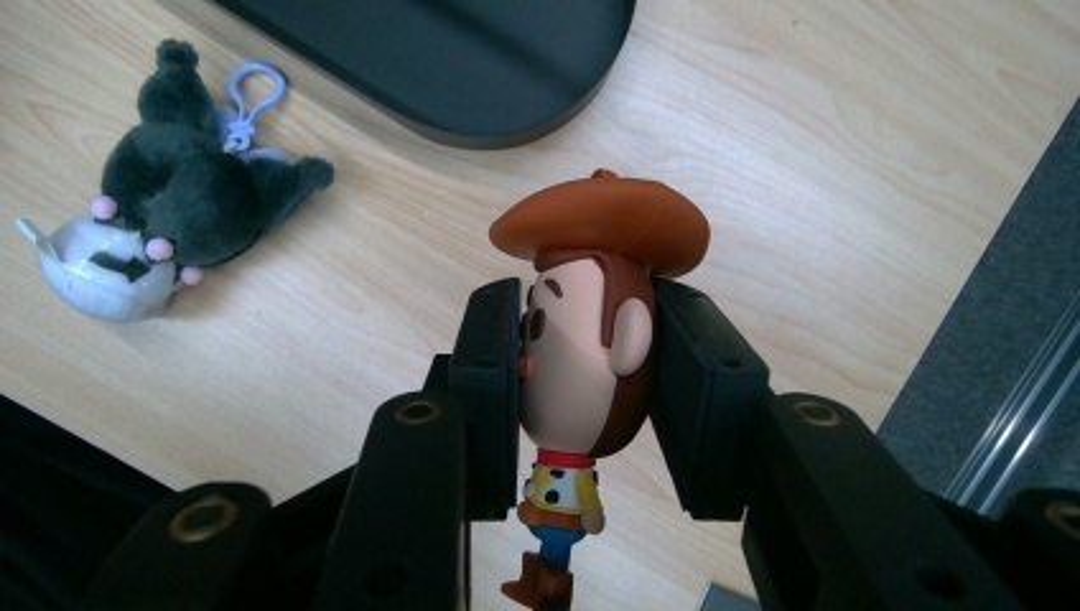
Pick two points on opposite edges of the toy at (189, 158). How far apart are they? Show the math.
Real size ≈ 13.8 cm
Edge pixels: (46, 275), (284, 82)
Size in pixels = √((284 - 46)² + (275 - 82)²) = 306 px
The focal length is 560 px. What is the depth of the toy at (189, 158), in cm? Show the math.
Distance from the camera = focal length × real size / size in pixels = 560 × 13.8 / 306 = 25.3 cm
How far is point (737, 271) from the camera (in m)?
0.30
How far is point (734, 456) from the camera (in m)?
0.08
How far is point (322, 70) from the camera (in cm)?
27.0
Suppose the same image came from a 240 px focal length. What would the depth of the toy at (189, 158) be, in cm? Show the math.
Distance from the camera = focal length × real size / size in pixels = 240 × 13.8 / 306 = 10.8 cm
